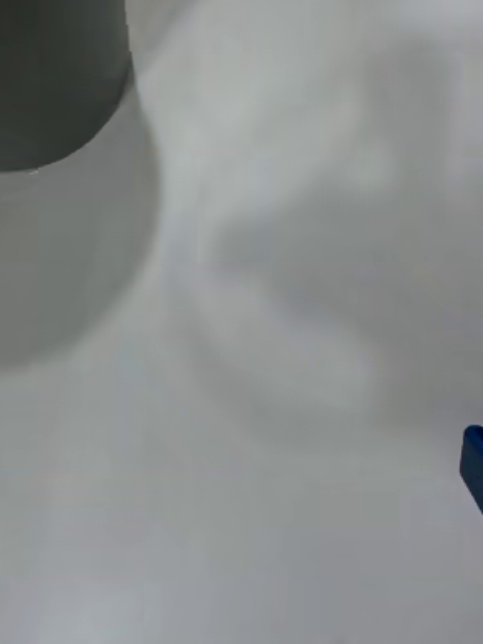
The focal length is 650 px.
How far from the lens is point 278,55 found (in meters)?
0.422

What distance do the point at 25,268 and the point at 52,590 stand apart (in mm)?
190

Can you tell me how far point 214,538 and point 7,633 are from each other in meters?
0.128

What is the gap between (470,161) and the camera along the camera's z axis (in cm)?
41.7

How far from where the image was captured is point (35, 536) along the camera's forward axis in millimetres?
385

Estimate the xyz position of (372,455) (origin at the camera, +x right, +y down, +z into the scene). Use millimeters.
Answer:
(77, 78, 395)

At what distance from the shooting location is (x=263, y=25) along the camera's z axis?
16.72 inches

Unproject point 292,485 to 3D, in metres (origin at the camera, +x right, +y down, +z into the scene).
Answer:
(0.030, 0.095, 0.391)

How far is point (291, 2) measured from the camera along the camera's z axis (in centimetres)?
42.7

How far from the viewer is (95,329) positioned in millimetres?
399

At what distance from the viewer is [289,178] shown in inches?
16.26

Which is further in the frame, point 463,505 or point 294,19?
point 294,19

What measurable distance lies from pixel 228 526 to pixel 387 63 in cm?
31.0

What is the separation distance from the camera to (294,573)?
0.386 meters

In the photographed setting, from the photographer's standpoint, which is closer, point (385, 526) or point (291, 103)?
point (385, 526)

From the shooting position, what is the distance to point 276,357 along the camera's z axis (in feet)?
1.311

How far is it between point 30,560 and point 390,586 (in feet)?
0.679

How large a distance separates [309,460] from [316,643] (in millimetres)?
100

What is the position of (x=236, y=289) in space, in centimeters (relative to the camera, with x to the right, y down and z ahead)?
(-0.3, -2.1, 40.4)

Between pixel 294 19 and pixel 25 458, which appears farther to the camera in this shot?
pixel 294 19

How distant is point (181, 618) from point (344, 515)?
0.358 feet
